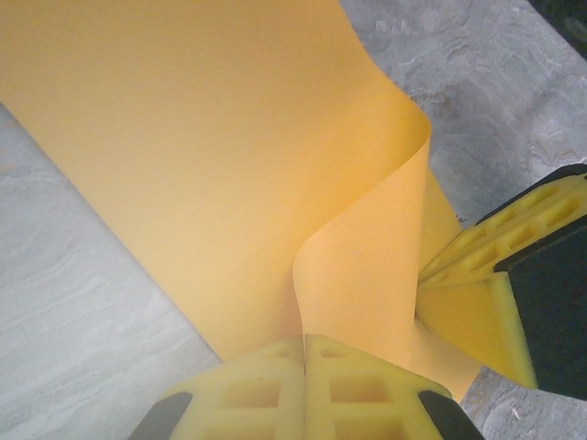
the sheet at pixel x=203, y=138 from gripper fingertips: 6.2 cm.
